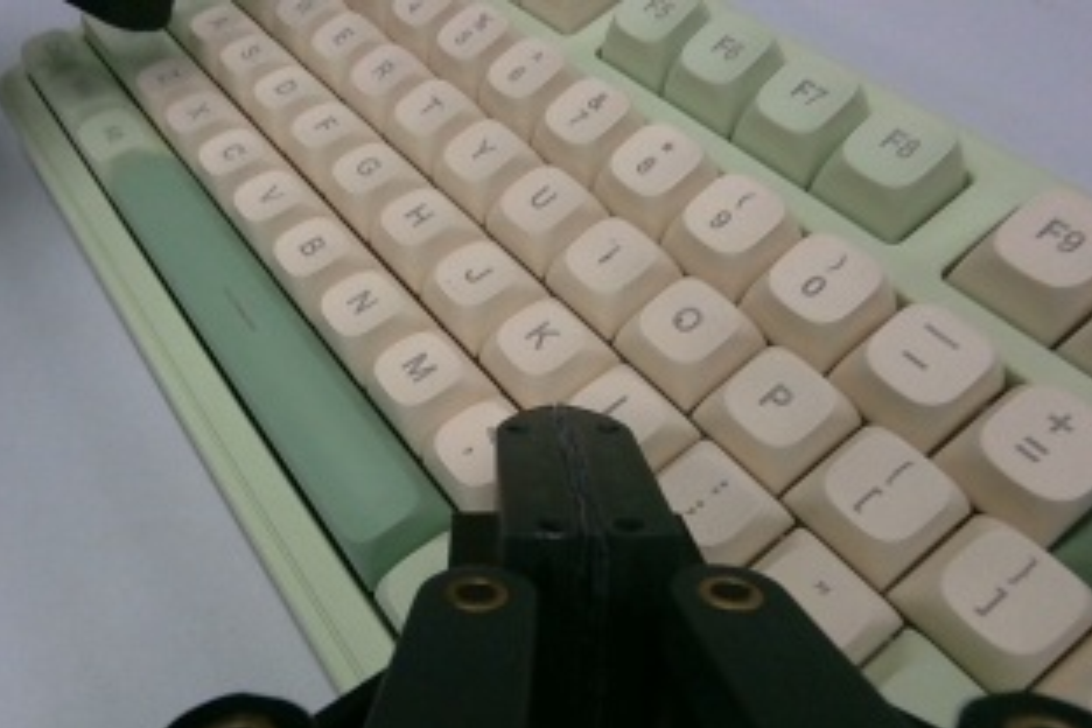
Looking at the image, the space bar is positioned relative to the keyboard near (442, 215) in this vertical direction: down.
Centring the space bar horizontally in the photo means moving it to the right.
